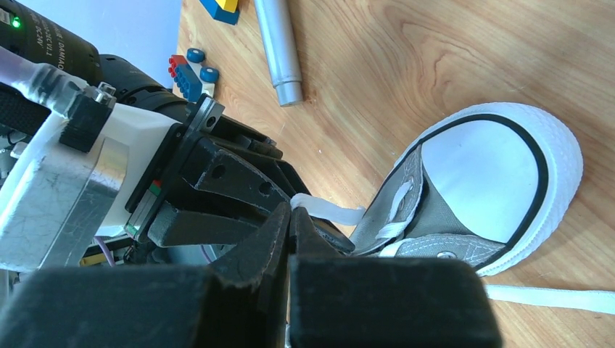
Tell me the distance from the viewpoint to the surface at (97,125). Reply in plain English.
Depth: 10.8 cm.

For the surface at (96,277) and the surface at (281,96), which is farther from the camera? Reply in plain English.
The surface at (281,96), by depth.

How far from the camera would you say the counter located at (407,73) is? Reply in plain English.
It's about 22.7 cm away.

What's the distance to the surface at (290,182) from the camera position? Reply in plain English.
21.5 cm.

